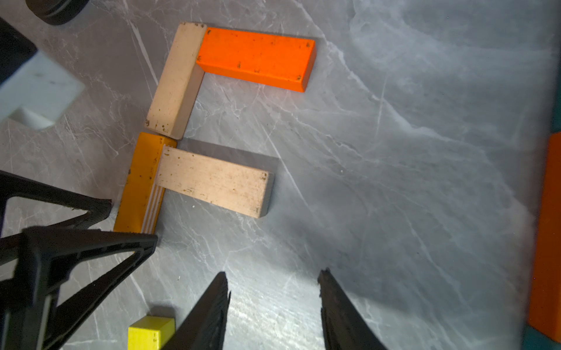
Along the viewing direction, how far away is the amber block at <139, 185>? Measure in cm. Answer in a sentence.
The amber block at <139, 185> has a depth from the camera of 15.6 centimeters.
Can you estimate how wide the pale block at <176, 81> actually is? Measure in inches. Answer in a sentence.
A gripper closing on the pale block at <176, 81> needs an opening of about 1.3 inches.
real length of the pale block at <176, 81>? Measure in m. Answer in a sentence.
From one end to the other, the pale block at <176, 81> is roughly 0.088 meters.
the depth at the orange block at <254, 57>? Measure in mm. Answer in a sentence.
The orange block at <254, 57> lies at roughly 140 millimeters from the camera.
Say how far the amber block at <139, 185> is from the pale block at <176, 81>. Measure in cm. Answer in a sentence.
The amber block at <139, 185> and the pale block at <176, 81> are 8.2 centimeters apart.
